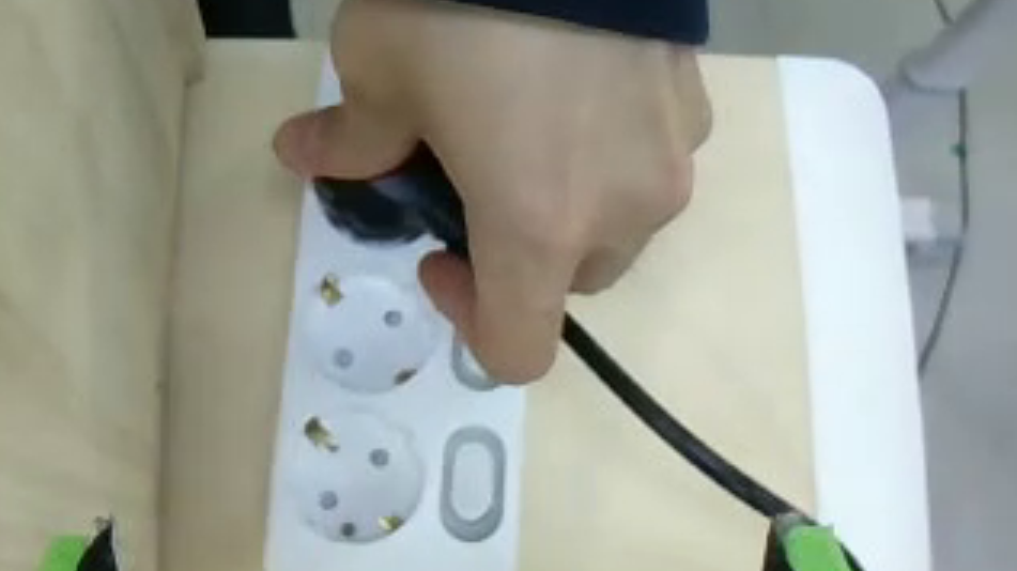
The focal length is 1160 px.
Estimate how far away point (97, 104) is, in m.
0.26
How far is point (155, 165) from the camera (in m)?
0.34
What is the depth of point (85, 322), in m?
0.26
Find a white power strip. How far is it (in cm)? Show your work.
Location: (399, 441)
Opposite edges: (283, 403), (520, 423)
Span in the image = √((520 - 283)² + (423 - 403)²) = 238 px
Real span ≈ 6.6 cm
Distance from the camera = focal length · real span / span in the image = 1160 · 6.6 / 238 = 32.2 cm
